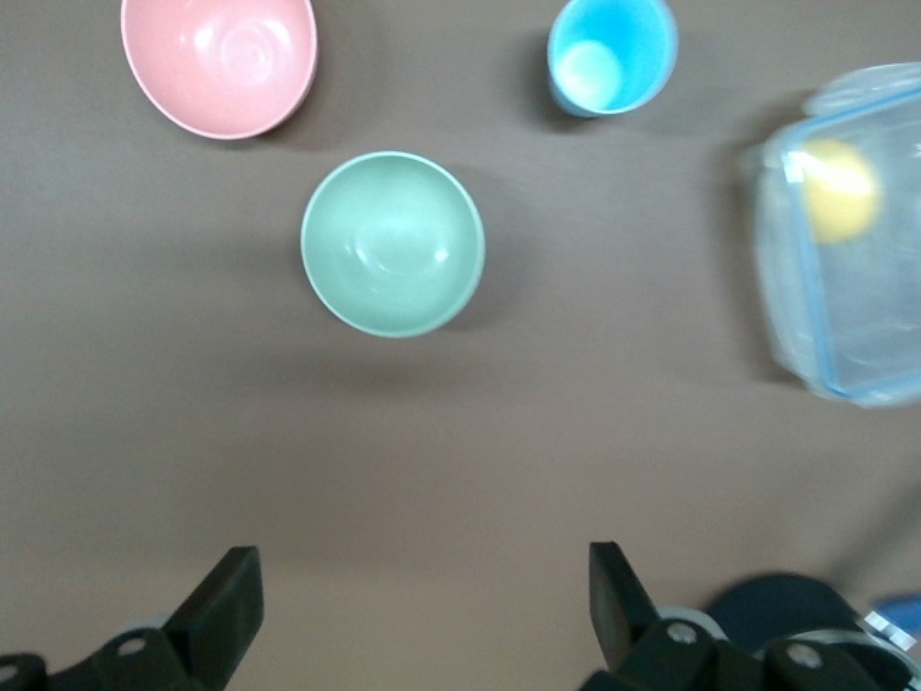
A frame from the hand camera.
[request] The green bowl @ [392, 231]: still ahead of the fingertips after they advance 68 cm in the direction they face?
[A] Yes
[B] No
[reply] B
[request] The green bowl @ [392, 231] — how much sideways and how much up or down to line up?
[A] 4.5 cm to the left and 12.0 cm down
[B] 4.5 cm to the right and 12.0 cm down
[C] 4.5 cm to the left and 12.0 cm up
[D] 4.5 cm to the right and 12.0 cm up
[reply] C
